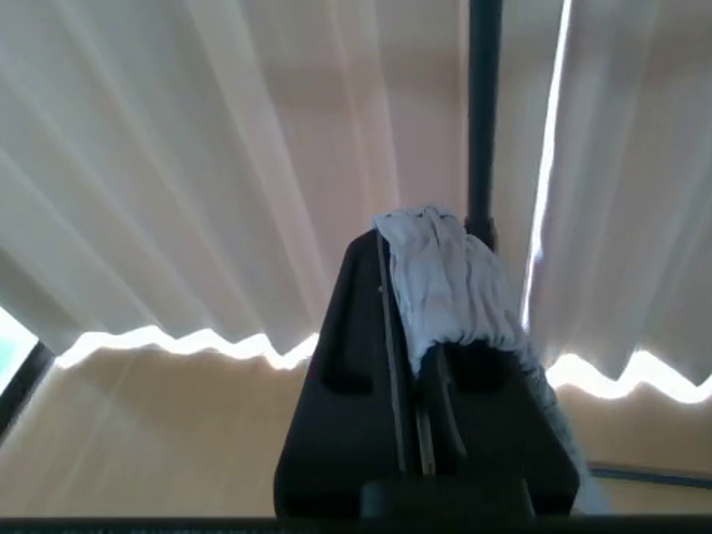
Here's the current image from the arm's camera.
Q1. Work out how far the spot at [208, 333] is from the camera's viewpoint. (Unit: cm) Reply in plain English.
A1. The distance from the camera to the spot at [208, 333] is 128.4 centimetres.

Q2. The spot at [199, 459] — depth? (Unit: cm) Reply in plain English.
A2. The camera is separated from the spot at [199, 459] by 114.9 centimetres.

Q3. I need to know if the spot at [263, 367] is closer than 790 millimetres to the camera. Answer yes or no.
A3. no

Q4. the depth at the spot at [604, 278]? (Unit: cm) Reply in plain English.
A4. The camera is separated from the spot at [604, 278] by 83.6 centimetres.

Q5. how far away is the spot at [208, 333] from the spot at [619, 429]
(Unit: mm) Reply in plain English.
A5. distance from the spot at [619, 429] to the spot at [208, 333] is roughly 1007 millimetres

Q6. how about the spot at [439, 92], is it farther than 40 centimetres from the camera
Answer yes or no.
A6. yes

